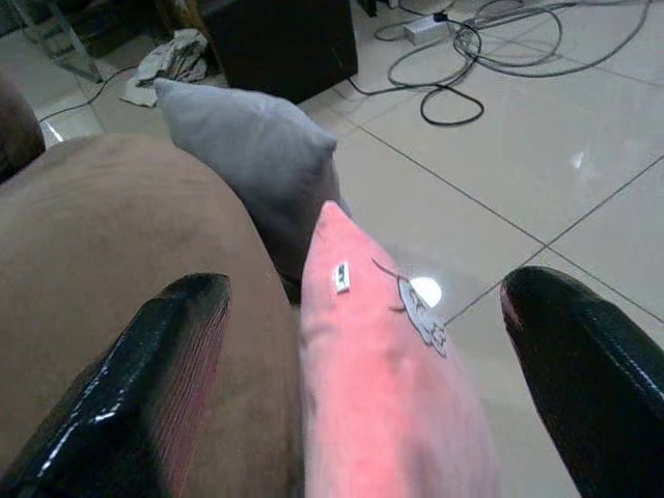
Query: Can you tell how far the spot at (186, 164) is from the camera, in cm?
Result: 44 cm
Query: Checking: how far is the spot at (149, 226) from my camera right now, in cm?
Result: 35 cm
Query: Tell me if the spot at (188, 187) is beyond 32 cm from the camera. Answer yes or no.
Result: yes
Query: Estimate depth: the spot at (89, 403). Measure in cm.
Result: 6 cm
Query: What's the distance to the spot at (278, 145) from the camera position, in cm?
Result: 46 cm
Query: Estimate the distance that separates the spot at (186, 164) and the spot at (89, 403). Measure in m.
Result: 0.42 m
